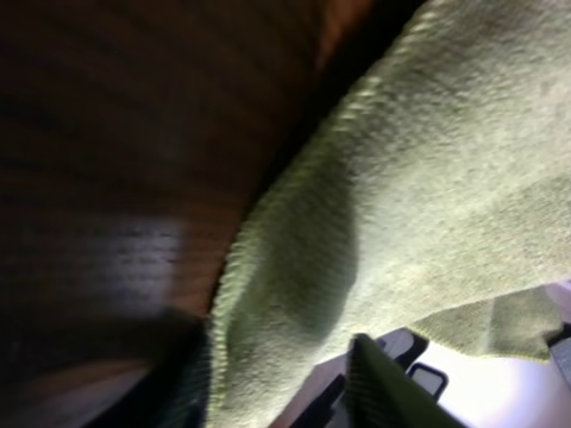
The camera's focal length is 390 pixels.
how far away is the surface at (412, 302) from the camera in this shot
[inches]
around 5.8 inches
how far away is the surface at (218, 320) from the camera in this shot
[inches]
around 3.9 inches
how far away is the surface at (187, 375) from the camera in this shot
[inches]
around 2.9 inches
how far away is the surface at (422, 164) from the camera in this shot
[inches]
around 3.8 inches
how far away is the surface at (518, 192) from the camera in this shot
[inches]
around 4.8 inches
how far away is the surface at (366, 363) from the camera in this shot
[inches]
around 2.9 inches
